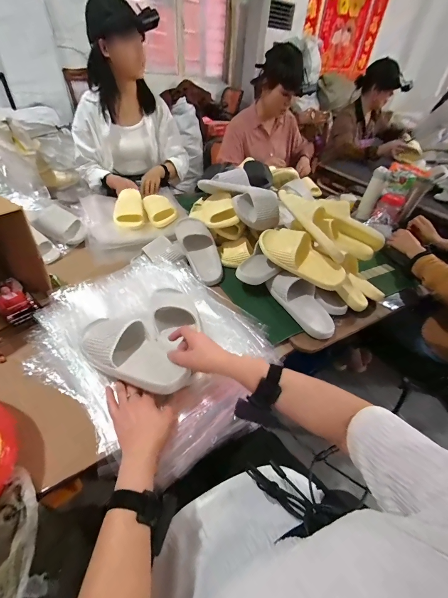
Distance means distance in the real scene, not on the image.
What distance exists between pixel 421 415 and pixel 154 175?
1.822m

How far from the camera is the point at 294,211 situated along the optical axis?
0.738m

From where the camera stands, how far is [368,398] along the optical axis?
1.539 m

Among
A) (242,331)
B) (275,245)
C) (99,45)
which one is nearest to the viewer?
(242,331)

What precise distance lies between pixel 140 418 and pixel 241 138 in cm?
159.0

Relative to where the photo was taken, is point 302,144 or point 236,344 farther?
point 302,144

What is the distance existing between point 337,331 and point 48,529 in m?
0.693

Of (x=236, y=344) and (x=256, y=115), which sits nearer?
(x=236, y=344)

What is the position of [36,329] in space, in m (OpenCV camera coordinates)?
(-0.421, 0.069, 0.597)

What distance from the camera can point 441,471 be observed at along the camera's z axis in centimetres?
26.4

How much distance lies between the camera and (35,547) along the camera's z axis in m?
0.369

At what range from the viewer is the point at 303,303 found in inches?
28.38

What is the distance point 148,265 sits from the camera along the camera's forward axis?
2.465 ft

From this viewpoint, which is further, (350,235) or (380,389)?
(380,389)

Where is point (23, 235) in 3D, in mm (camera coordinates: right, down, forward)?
(-443, -140, 589)

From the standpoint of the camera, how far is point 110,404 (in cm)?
47.8

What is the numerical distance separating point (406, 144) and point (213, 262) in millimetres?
1789

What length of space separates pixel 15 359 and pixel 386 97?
271.9 centimetres

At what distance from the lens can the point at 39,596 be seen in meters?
0.333

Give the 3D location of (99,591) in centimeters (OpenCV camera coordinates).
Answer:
(-13.4, 31.3, 28.5)

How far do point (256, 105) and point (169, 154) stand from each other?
0.609m

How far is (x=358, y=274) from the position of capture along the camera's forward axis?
0.897 m

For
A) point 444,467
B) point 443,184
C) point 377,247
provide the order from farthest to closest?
point 443,184, point 377,247, point 444,467
